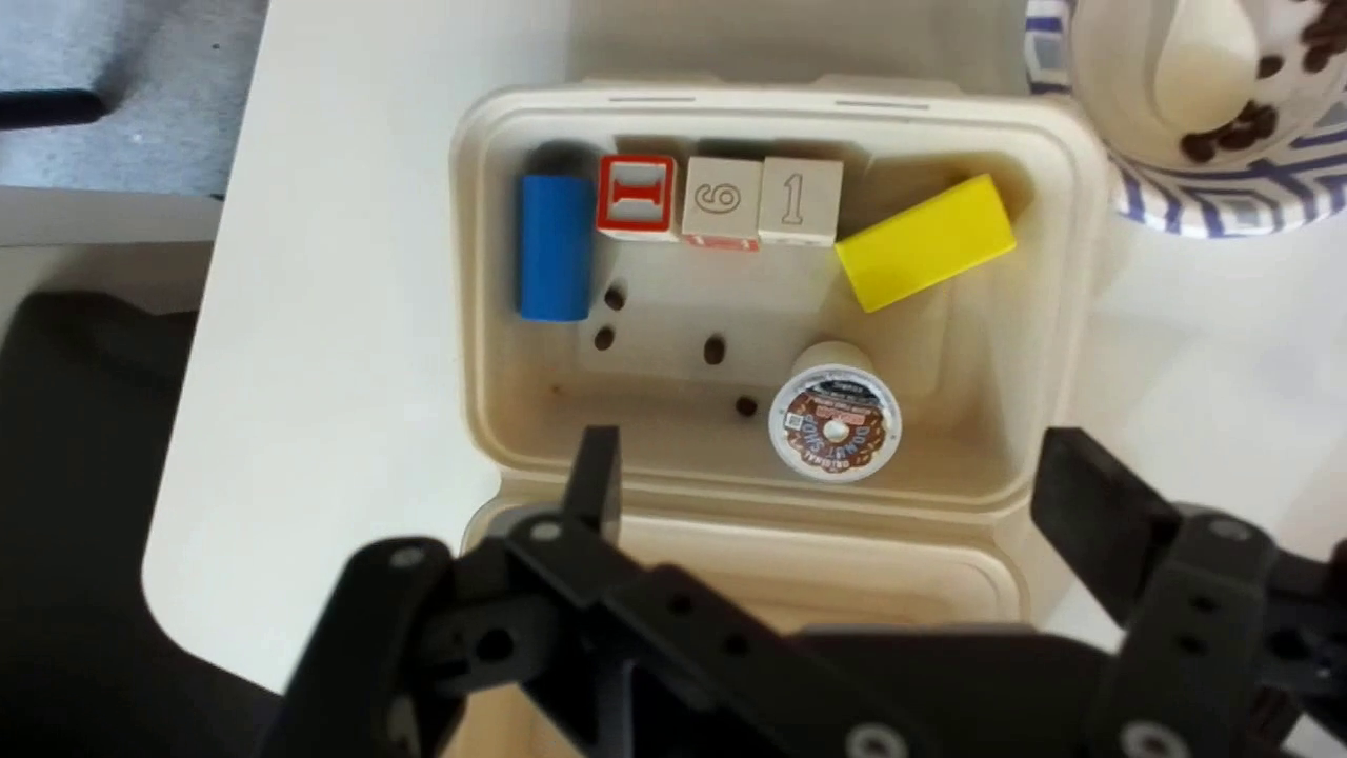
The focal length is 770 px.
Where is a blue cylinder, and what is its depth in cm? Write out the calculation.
Location: (554, 196)
Edges: (550, 322), (558, 175)
Size in the image = sqrt((558 - 550)^2 + (322 - 175)^2) = 147 px
Actual size ≈ 6.1 cm
Distance from the camera = focal length * actual size / size in the image = 770 * 6.1 / 147 = 32.0 cm
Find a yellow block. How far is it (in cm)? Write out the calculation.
Location: (947, 235)
Edges: (849, 279), (1003, 208)
Size in the image = sqrt((1003 - 849)^2 + (279 - 208)^2) = 170 px
Actual size ≈ 6.1 cm
Distance from the camera = focal length * actual size / size in the image = 770 * 6.1 / 170 = 27.6 cm
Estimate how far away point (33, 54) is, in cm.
115.0
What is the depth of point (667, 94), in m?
0.295
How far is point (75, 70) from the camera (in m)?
1.139
